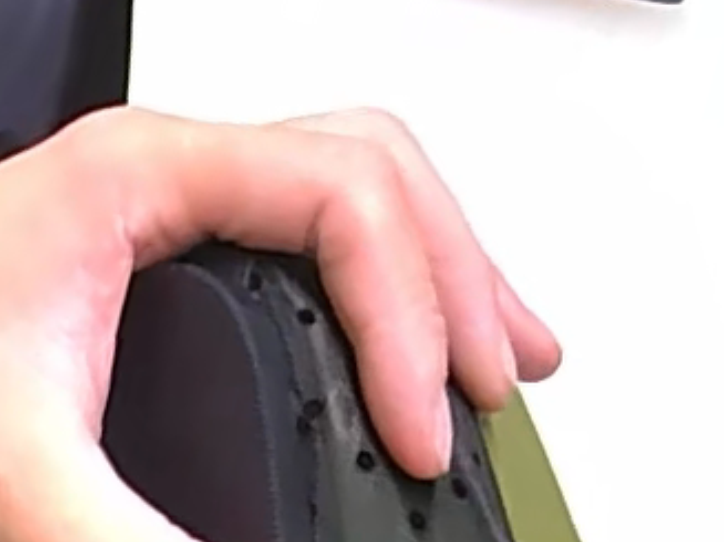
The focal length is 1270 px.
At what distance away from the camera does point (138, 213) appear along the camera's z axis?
228 millimetres

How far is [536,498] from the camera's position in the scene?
0.280m

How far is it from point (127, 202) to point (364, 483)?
6.6 cm

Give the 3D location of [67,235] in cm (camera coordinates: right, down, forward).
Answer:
(-5.4, -0.6, 22.8)

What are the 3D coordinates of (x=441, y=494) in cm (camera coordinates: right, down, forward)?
(1.4, 4.0, 23.1)

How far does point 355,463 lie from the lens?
225 millimetres

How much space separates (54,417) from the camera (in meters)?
0.214

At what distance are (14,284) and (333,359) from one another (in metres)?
0.060

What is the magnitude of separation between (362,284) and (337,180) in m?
0.019

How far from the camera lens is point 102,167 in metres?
0.230

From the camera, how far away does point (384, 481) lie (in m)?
0.226

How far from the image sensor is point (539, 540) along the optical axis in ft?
0.924

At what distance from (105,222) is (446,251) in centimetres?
7.1

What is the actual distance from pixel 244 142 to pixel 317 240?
0.023m

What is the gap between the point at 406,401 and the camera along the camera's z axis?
22.2 cm

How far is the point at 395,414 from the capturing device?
222 mm

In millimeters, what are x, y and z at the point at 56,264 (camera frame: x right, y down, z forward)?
(-56, -1, 227)

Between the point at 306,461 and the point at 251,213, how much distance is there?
0.151ft
